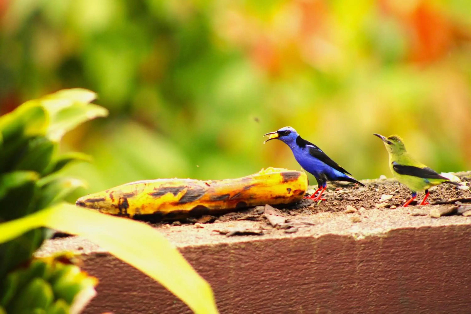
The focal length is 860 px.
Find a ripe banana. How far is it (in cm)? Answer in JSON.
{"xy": [198, 195], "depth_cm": 76.4}
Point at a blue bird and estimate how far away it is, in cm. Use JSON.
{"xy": [312, 159], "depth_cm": 78.5}
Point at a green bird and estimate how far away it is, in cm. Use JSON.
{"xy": [410, 169], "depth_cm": 74.2}
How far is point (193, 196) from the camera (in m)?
0.763
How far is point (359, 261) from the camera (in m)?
0.729
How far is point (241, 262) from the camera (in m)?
0.712
